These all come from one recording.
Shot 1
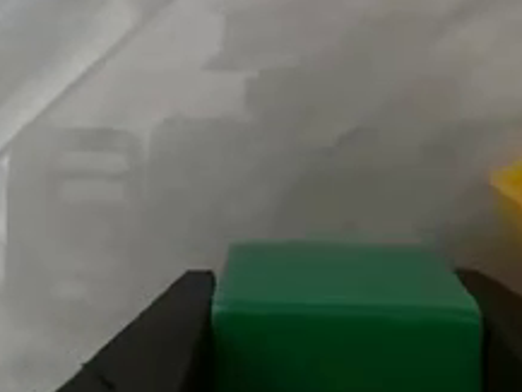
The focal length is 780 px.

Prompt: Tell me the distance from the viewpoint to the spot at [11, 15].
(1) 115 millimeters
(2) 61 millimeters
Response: 1

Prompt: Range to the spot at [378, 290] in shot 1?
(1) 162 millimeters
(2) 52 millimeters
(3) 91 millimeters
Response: 3

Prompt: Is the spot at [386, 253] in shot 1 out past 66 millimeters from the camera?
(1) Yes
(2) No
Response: 1

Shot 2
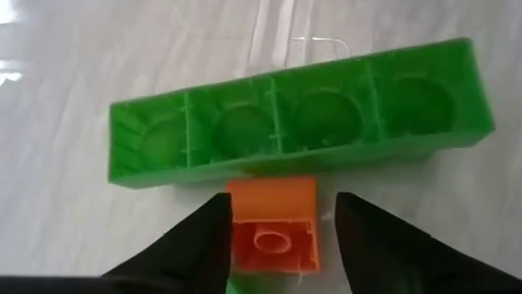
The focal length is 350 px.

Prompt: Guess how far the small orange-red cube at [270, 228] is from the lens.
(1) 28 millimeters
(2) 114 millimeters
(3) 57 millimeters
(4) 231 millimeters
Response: 2

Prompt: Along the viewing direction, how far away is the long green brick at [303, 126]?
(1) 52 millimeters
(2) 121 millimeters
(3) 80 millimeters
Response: 2

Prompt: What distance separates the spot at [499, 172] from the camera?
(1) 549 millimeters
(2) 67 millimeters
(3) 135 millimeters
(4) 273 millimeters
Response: 3

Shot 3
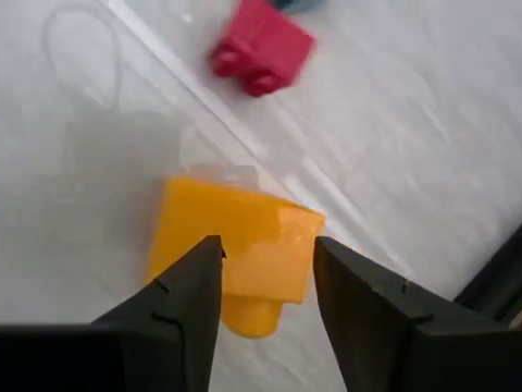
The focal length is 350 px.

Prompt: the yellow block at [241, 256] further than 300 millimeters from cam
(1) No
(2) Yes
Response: 1

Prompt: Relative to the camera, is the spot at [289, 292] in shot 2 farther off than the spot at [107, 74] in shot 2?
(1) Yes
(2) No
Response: 2

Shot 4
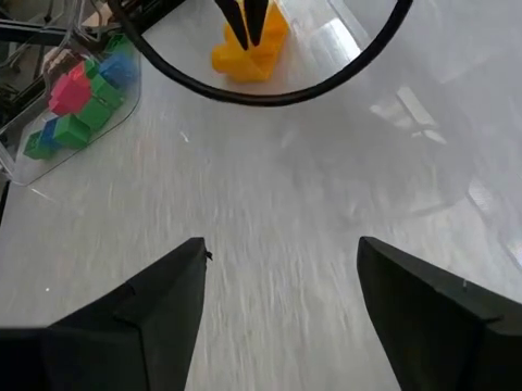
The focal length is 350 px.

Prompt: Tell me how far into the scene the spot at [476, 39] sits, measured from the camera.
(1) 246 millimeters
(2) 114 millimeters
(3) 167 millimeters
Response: 1

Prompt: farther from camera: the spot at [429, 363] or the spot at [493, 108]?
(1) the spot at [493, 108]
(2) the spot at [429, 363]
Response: 1

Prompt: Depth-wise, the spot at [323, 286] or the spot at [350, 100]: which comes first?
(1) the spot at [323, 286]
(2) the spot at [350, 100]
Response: 1

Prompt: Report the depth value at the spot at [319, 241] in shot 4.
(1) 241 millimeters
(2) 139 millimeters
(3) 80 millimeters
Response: 1

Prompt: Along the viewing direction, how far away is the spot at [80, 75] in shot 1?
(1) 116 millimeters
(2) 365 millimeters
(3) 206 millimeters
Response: 1

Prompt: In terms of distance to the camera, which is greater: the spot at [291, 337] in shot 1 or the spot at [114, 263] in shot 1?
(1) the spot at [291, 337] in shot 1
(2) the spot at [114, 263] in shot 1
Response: 2

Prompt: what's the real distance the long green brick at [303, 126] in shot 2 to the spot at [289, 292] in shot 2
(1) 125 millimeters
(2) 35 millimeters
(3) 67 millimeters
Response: 3

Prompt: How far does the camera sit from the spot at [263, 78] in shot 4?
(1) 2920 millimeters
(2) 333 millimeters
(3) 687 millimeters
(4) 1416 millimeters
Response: 2

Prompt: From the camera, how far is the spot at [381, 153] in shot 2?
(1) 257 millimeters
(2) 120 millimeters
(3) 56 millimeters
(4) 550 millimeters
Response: 2

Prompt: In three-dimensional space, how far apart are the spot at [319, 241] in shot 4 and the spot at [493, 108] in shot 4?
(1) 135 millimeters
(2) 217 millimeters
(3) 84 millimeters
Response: 1

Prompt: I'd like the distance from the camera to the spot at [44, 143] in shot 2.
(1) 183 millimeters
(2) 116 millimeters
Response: 1

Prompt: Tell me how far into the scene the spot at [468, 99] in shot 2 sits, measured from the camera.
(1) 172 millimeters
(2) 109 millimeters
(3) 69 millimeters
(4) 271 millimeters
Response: 2

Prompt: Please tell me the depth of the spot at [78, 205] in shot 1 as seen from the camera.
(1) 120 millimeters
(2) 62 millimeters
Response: 1

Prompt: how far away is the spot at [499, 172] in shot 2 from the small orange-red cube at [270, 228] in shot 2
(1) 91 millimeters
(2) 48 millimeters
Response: 1

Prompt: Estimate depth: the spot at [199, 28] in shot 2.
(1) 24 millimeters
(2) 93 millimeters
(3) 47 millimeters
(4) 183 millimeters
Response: 4

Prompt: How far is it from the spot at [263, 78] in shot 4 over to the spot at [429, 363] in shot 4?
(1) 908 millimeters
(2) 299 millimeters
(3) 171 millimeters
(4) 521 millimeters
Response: 2

